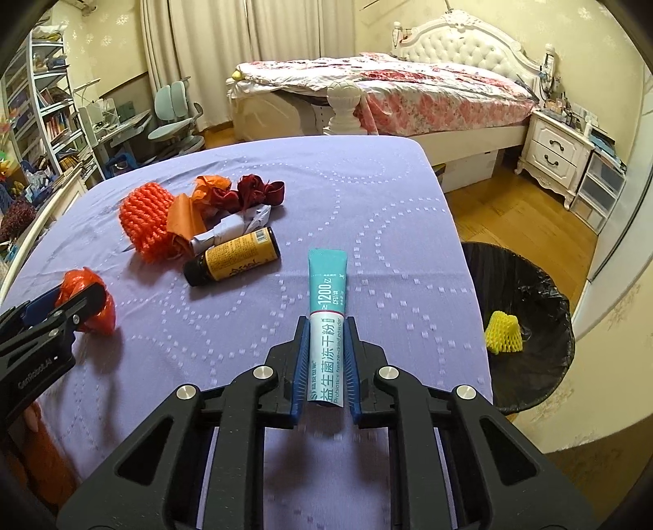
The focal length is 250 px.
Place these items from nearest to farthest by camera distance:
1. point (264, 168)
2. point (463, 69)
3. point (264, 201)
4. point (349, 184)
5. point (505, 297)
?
point (264, 201) < point (349, 184) < point (264, 168) < point (505, 297) < point (463, 69)

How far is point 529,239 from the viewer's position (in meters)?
0.98

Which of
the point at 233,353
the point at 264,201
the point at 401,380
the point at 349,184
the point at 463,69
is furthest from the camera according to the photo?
the point at 463,69

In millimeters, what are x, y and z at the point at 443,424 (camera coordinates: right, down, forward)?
(36, 51, 61)

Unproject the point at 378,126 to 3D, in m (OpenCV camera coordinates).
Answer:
(0.161, -0.430, 0.697)

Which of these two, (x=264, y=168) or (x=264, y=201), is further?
(x=264, y=168)

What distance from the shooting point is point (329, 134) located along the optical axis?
65.5 centimetres

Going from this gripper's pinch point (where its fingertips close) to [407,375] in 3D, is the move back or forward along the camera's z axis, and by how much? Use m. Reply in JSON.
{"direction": "back", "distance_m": 0.055}

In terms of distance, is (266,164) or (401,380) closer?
(401,380)

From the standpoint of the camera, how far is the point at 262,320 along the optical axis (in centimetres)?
14.5

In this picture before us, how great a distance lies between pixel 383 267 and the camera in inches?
6.39

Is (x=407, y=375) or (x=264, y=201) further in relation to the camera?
(x=264, y=201)

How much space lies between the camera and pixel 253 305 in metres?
0.15

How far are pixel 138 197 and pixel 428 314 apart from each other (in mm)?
243

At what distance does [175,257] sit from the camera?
0.623 feet

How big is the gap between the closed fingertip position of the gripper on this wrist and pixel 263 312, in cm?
4.5

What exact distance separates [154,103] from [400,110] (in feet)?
8.59

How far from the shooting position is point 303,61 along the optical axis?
5.551ft

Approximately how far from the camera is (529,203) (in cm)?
118.8

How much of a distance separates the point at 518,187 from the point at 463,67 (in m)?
1.07

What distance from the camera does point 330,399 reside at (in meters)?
0.10

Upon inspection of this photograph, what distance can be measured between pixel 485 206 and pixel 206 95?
277.4 centimetres

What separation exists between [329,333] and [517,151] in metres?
2.19

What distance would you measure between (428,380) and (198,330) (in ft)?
0.45

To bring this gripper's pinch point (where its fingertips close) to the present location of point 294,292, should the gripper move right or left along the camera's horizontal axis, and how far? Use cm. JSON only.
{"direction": "left", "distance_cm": 2.2}

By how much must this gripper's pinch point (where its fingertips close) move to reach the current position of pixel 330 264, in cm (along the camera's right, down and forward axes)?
(0.0, -3.6, 1.4)

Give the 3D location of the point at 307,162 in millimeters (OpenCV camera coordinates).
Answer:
(-23, -117, 278)
